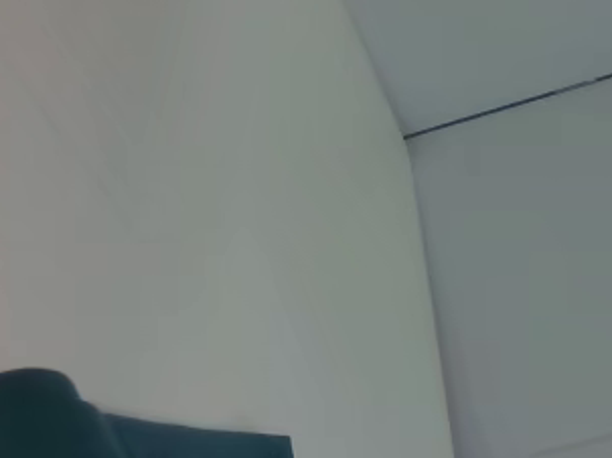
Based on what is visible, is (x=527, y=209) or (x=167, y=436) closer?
(x=167, y=436)

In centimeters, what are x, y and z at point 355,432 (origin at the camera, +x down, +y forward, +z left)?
(11.9, 71.5, -2.9)

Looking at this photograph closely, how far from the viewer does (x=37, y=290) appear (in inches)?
14.83

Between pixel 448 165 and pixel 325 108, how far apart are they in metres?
0.334

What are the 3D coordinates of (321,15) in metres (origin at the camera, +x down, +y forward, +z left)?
(-0.169, 0.976, -0.012)

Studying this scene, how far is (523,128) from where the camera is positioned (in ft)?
3.894

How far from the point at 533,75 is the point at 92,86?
0.772m

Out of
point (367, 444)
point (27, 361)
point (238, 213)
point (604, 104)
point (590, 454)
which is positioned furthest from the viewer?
point (604, 104)

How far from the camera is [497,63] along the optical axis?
1.161 meters

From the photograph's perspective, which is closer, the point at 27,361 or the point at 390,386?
the point at 27,361

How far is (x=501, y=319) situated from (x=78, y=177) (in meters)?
0.709

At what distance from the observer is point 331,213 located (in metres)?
0.812

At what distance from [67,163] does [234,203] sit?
18.4cm

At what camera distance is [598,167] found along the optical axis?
1.130 meters

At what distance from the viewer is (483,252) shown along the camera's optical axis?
113.3 cm

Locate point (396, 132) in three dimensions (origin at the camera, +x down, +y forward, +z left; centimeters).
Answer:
(-9.3, 119.1, -8.7)

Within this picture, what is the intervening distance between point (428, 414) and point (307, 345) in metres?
0.325

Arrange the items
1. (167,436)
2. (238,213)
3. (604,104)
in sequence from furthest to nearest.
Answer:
(604,104)
(238,213)
(167,436)

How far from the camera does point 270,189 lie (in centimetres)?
67.7

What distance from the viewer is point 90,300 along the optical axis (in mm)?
410

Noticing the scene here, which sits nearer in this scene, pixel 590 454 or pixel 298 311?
pixel 298 311

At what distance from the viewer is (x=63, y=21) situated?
45.9cm

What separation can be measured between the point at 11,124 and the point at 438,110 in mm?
847
